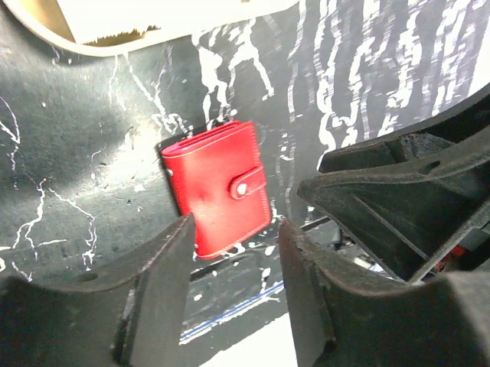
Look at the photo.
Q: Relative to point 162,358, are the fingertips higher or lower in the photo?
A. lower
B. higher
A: B
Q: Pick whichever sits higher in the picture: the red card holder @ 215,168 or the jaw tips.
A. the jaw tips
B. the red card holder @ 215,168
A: B
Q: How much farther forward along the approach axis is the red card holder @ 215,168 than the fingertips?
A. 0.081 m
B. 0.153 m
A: A
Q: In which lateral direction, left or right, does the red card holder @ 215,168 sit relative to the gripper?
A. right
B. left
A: B
